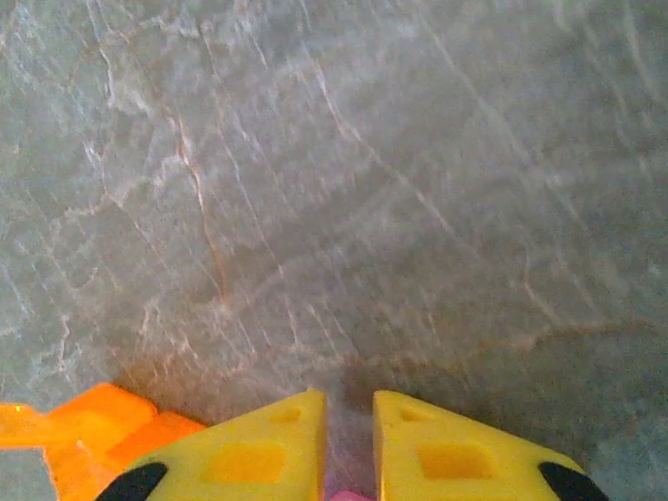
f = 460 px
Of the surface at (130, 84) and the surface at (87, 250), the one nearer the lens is the surface at (130, 84).
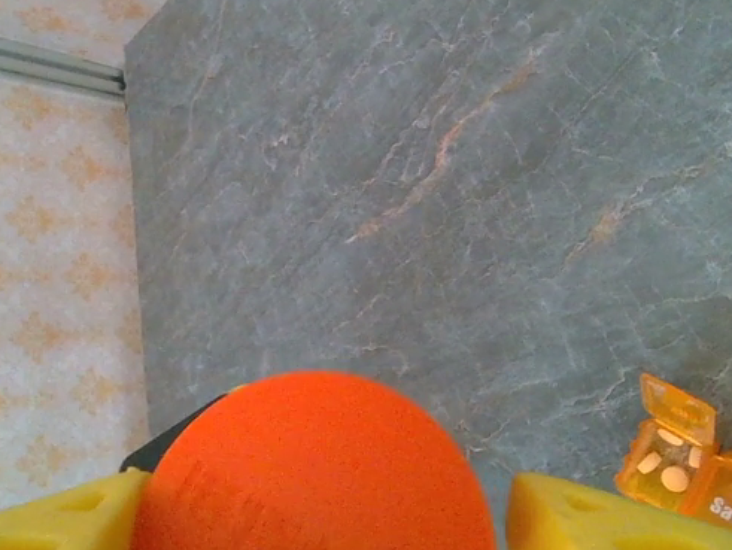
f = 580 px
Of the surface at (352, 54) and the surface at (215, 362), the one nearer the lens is the surface at (352, 54).
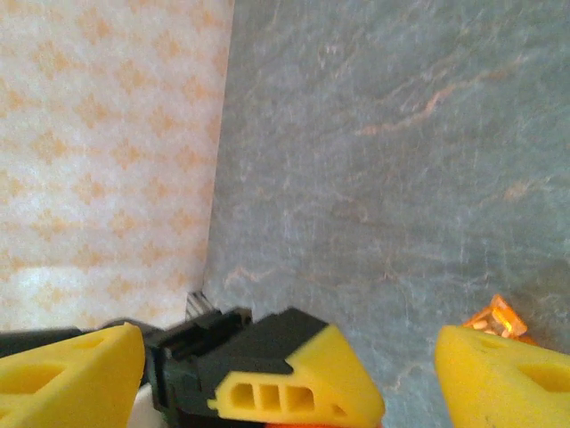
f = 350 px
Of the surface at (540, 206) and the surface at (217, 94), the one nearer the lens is the surface at (540, 206).
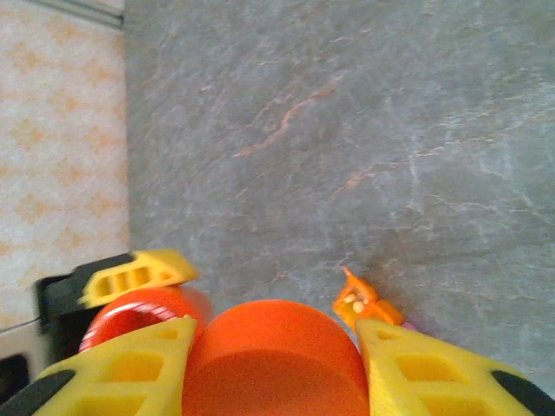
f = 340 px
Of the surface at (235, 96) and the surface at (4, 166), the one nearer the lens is the surface at (235, 96).
